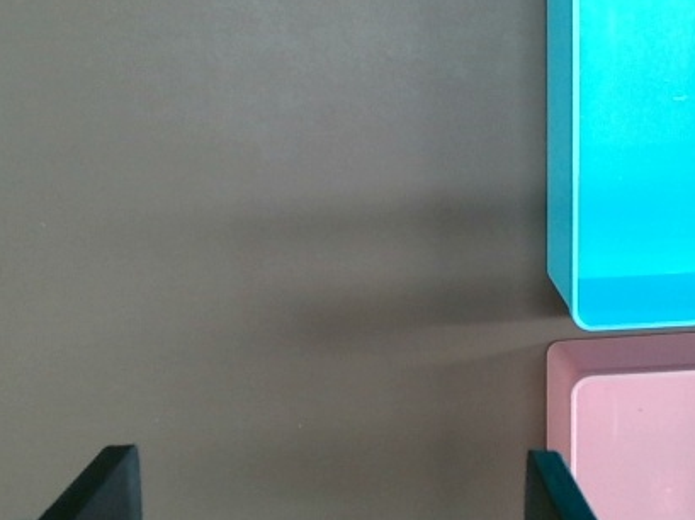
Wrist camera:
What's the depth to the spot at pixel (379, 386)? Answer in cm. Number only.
58.6
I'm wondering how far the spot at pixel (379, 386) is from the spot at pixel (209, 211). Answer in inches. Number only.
8.3
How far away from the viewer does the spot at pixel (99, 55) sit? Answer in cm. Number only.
53.0
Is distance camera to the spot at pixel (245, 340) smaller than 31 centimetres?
No
